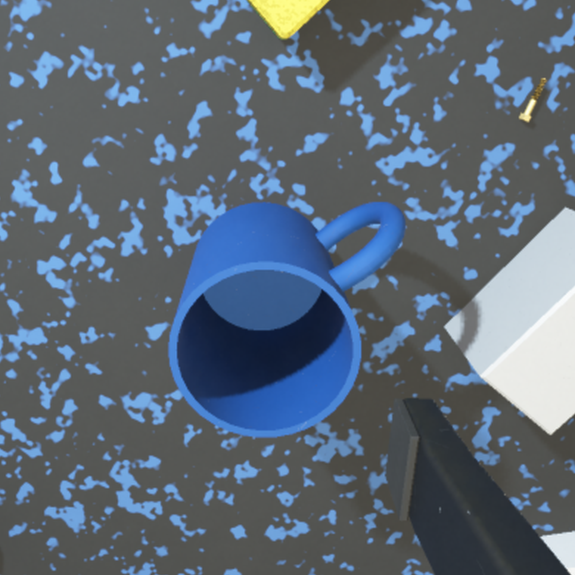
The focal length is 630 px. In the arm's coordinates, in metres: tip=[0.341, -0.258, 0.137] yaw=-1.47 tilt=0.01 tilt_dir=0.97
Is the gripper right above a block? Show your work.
Block: at (566, 317)
Spot straight below the gripper: (224, 229)
Gap right in the picture: about 0.151 m
Gap up in the picture: about -0.019 m
Picture right, in the arm's axes = (cos(yaw), sin(yaw)) = (cos(-1.47), sin(-1.47)) = (0.101, -0.995)
Picture up, in the arm's axes = (-sin(yaw), cos(yaw)) = (0.995, 0.101)
Move = gap right * picture right + gap up * picture up = 0.151 * (0.101, -0.995) + (-0.019) * (0.995, 0.101) = (-0.004, -0.152) m
New position = tip + move = (0.341, -0.258) + (-0.004, -0.152) = (0.337, -0.410) m
Distance to move = sqrt((-0.004)^2 + (-0.152)^2) = 0.152 m
Lined up (within 0.02 m)? 0.152 >= 0.02, so no
